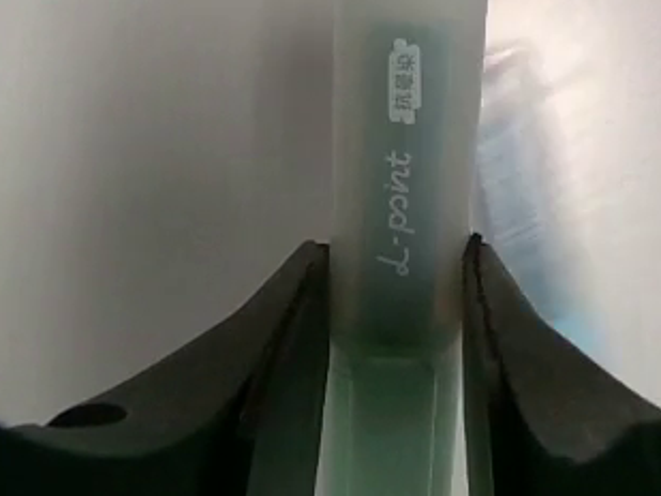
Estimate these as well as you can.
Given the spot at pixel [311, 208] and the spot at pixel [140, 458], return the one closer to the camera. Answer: spot at pixel [140, 458]
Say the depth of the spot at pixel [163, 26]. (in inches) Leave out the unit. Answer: 9.4
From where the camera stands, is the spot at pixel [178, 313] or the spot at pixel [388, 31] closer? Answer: spot at pixel [388, 31]
